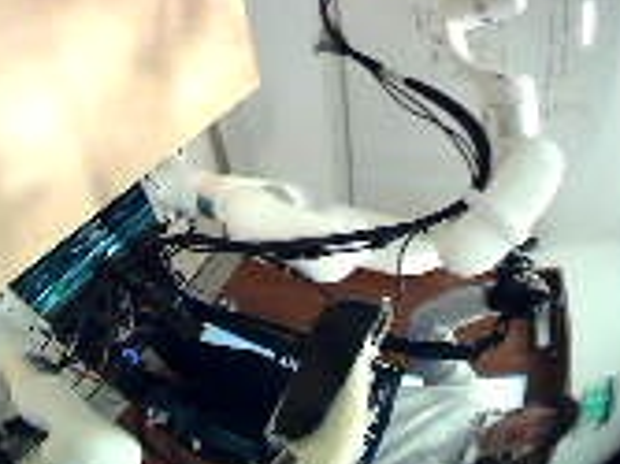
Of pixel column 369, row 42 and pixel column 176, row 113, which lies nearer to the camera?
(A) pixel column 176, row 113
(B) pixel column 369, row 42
(A)
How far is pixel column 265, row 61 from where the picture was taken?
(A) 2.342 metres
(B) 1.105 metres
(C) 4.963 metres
(B)
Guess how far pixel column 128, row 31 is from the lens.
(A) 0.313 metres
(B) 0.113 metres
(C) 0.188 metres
(A)
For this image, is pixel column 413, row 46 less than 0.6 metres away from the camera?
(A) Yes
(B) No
(B)
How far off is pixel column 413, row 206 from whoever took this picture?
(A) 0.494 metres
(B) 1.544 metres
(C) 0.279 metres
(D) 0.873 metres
(B)
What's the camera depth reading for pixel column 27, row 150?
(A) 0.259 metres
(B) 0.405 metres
(A)
